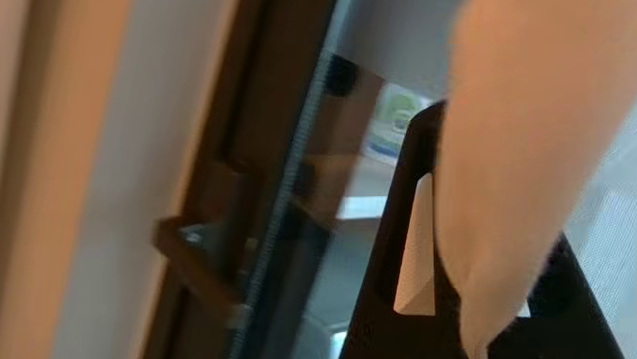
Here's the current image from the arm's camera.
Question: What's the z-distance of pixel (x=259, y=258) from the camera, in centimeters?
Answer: About 51.3 cm from the camera.

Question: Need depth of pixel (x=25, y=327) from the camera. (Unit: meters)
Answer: It's 0.595 m away.

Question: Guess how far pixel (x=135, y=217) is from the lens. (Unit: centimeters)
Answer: 55.5 cm or so.

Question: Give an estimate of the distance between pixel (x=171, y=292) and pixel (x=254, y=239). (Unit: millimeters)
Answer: My estimate is 119 mm.

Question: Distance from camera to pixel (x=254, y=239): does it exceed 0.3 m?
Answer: Yes.

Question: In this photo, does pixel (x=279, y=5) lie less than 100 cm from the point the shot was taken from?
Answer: Yes.

